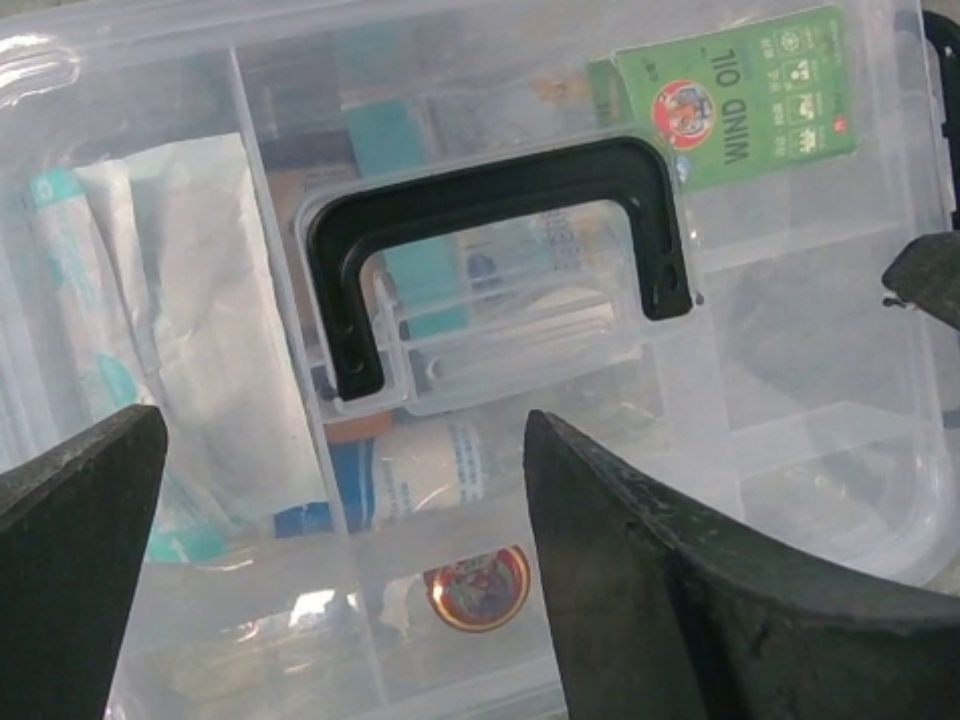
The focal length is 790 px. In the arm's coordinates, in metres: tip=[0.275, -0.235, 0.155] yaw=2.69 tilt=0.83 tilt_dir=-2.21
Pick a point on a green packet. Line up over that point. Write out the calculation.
Green packet: pixel (749, 101)
Spot straight below the gripper: (367, 421)
Offset right in the picture ≈ 0.087 m
Offset up in the picture ≈ 0.069 m
Picture right, in the arm's axes = (cos(yaw), sin(yaw)) = (cos(2.69), sin(2.69)) = (-0.900, 0.436)
Picture up, in the arm's axes = (-sin(yaw), cos(yaw)) = (-0.436, -0.900)
Move = offset right * picture right + offset up * picture up = 0.087 * (-0.900, 0.436) + 0.069 * (-0.436, -0.900) = (-0.108, -0.024) m
Target = tip + move = (0.275, -0.235) + (-0.108, -0.024) = (0.167, -0.259) m
Distance to move = sqrt((-0.108)^2 + (-0.024)^2) = 0.111 m
Lined up to begin with (within 0.02 m)? 0.111 >= 0.02, so no
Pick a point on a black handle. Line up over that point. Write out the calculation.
Black handle: pixel (624, 168)
Spot straight below the gripper: (367, 421)
Offset right in the picture ≈ 0.053 m
Offset up in the picture ≈ 0.053 m
Picture right, in the arm's axes = (cos(yaw), sin(yaw)) = (cos(2.69), sin(2.69)) = (-0.900, 0.436)
Picture up, in the arm's axes = (-sin(yaw), cos(yaw)) = (-0.436, -0.900)
Move = offset right * picture right + offset up * picture up = 0.053 * (-0.900, 0.436) + 0.053 * (-0.436, -0.900) = (-0.071, -0.025) m
Target = tip + move = (0.275, -0.235) + (-0.071, -0.025) = (0.204, -0.260) m
Distance to move = sqrt((-0.071)^2 + (-0.025)^2) = 0.075 m
Lined up to begin with (within 0.02 m)? 0.075 >= 0.02, so no
